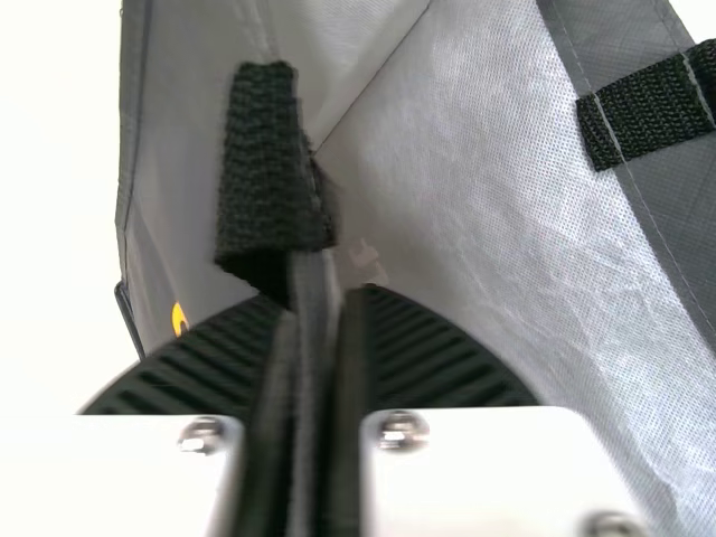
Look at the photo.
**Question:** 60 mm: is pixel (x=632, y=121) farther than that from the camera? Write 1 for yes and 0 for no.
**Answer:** 1

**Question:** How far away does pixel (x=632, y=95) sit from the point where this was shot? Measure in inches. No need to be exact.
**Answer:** 6 in

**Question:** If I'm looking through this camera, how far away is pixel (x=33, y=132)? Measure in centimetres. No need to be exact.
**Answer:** 40 cm

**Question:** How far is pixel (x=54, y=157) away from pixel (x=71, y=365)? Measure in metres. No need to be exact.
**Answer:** 0.19 m

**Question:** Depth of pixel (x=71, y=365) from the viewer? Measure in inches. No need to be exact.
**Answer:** 14 in

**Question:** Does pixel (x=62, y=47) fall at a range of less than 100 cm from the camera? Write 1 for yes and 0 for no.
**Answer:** 1

